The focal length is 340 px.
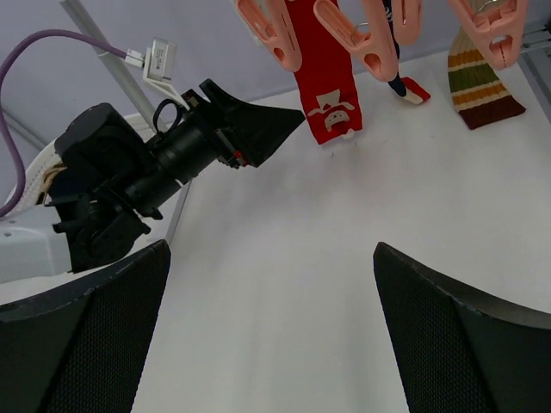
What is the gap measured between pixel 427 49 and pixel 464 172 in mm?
293

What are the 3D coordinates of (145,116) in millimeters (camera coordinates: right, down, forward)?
(-210, -144, 538)

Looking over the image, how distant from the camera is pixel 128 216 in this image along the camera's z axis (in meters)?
0.35

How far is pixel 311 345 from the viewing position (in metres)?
0.39

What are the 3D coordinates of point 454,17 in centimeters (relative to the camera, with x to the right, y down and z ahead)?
(30.3, -32.3, 57.0)

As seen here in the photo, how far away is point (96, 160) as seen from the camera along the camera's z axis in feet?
1.03

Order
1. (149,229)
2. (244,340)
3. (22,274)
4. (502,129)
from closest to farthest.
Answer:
(22,274) < (149,229) < (244,340) < (502,129)

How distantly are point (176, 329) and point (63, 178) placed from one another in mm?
375

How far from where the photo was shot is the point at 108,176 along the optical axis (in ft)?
1.07

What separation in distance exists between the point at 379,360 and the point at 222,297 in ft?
0.72

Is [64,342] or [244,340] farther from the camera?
[244,340]

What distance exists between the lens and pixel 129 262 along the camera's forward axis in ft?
0.37

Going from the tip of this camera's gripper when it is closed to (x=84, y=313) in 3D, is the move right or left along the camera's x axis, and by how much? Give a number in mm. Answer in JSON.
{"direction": "left", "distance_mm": 45}

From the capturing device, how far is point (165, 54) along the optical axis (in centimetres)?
33.1

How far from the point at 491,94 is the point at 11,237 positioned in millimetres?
614

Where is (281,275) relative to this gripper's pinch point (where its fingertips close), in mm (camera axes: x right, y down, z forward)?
(8, 76, 305)

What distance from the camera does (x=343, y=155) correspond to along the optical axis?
1.760 feet

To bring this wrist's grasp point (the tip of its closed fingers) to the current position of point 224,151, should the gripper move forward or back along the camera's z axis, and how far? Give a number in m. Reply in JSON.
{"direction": "forward", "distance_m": 0.217}

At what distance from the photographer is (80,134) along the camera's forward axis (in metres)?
0.30

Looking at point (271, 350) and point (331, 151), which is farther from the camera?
point (331, 151)

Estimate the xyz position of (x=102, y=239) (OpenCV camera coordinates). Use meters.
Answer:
(-0.176, 0.034, 0.338)

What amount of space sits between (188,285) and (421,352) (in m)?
0.44

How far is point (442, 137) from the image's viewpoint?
486 millimetres

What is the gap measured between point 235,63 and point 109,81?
296mm

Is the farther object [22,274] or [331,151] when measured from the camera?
[331,151]

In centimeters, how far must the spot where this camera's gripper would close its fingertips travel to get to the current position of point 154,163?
24.7

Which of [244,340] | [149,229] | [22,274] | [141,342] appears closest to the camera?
[141,342]
